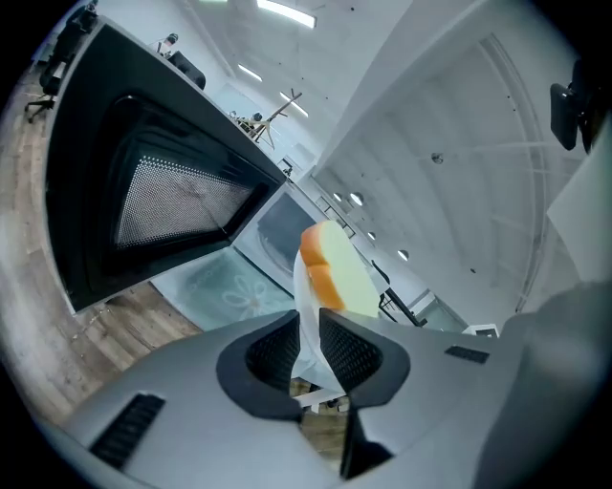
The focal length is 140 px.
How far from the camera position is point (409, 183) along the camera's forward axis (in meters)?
2.944

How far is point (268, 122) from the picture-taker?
111.1cm

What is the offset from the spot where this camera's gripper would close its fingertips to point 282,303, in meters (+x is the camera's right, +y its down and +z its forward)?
(-0.078, 0.122, 0.279)

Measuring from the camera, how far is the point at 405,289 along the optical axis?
5.326 metres

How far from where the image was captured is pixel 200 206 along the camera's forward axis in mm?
182

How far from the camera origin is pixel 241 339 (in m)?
0.063

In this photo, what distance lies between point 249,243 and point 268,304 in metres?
0.173

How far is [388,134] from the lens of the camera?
2399 millimetres

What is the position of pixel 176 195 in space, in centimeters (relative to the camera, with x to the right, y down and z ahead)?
(-14.9, -5.3, 12.7)

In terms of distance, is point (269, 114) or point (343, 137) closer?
point (343, 137)

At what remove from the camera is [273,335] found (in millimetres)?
73

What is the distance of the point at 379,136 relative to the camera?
2.625 meters

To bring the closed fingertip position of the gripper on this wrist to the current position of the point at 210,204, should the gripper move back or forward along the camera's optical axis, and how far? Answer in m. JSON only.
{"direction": "forward", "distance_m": 0.090}

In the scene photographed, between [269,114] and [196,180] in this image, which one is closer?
[196,180]

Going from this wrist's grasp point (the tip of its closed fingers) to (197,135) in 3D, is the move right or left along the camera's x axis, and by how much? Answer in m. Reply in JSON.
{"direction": "left", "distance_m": 0.099}

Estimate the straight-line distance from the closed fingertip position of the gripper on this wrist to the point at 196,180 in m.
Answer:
0.188

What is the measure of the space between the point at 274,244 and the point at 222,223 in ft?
0.509

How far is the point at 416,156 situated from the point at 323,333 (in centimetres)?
357.6

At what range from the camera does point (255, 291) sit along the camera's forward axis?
0.344 meters

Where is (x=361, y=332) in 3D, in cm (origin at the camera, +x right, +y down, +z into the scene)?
(3.0, 5.0, 6.9)

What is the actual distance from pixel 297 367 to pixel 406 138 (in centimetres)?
356.7

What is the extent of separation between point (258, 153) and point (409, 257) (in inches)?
259.44

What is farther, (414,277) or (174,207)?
(414,277)

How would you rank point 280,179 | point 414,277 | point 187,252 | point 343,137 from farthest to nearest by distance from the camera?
point 414,277 → point 343,137 → point 280,179 → point 187,252

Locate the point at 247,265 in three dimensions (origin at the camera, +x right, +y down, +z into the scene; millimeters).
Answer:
(-169, 69, 386)

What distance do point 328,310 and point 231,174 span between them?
0.204 meters

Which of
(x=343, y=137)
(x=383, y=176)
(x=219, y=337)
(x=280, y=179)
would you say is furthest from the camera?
(x=383, y=176)
